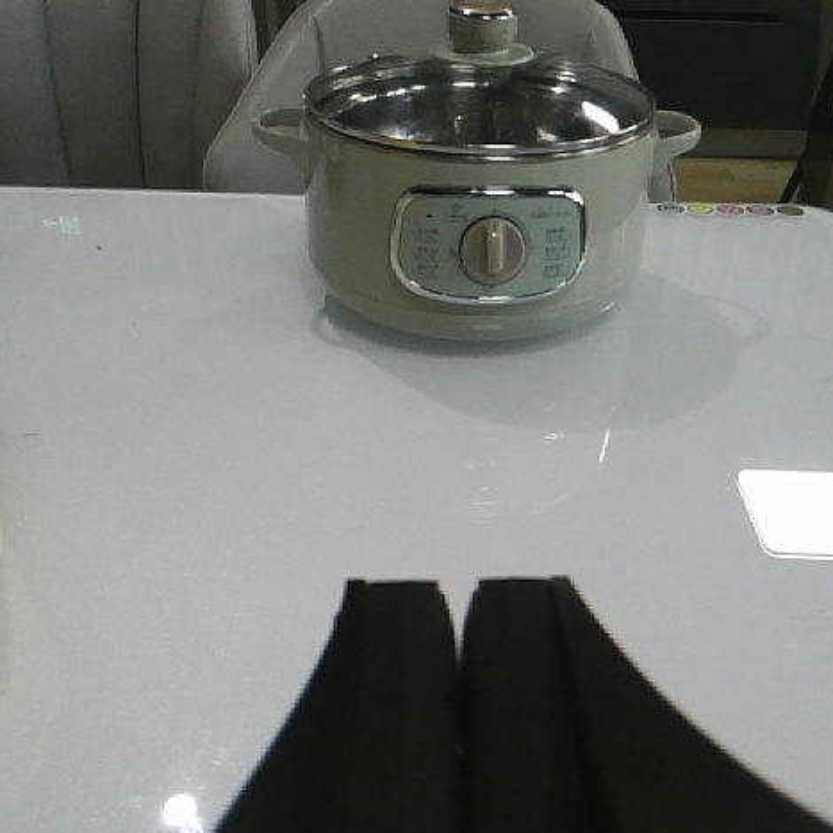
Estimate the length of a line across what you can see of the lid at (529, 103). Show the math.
Real size ≈ 24.0 cm
Edge pixels: (312, 82), (654, 116)
Apparent size = √((654 − 312)² + (116 − 82)²) = 344 px
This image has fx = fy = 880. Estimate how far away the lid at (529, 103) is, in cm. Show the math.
Depth = focal length × real size / apparent size = 880 × 24.0 / 344 = 61.4 cm
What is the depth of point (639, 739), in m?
0.082
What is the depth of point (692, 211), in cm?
83.4
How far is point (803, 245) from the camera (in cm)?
77.6
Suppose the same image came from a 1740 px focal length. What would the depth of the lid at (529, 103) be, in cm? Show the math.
Depth = focal length × real size / apparent size = 1740 × 24.0 / 344 = 121.4 cm
